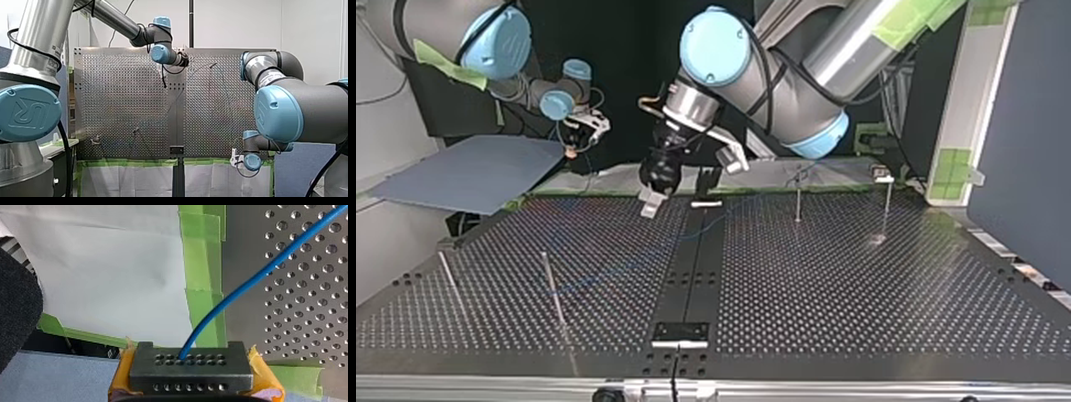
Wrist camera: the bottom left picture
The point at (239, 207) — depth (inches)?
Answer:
about 11.0 in
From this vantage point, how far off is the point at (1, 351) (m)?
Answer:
about 0.454 m
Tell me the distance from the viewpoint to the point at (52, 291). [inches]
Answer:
about 19.5 in
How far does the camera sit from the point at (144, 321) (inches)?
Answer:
about 17.5 in
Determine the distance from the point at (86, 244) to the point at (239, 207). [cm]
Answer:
about 19.7 cm
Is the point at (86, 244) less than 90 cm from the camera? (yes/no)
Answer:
yes
